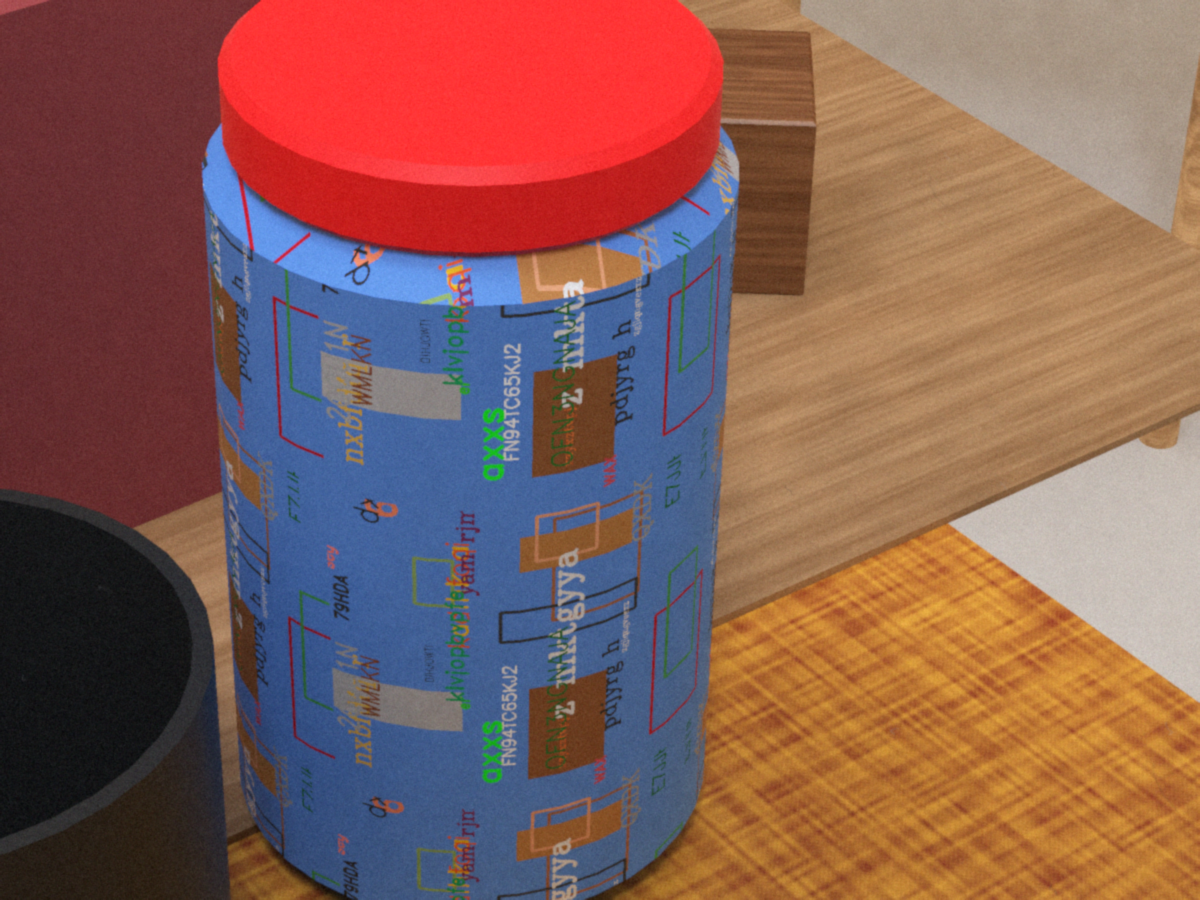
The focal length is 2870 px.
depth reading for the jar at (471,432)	427mm
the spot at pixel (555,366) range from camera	423mm
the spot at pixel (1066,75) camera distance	2510mm
